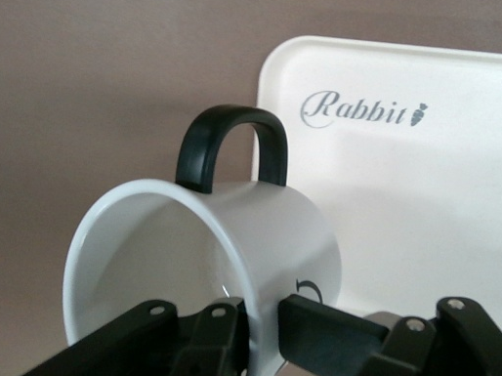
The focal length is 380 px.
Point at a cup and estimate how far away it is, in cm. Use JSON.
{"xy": [189, 242], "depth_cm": 19.5}
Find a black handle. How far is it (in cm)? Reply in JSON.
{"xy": [213, 124], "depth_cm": 13.7}
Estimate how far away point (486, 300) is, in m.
0.28
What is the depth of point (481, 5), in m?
0.25
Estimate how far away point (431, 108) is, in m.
0.26
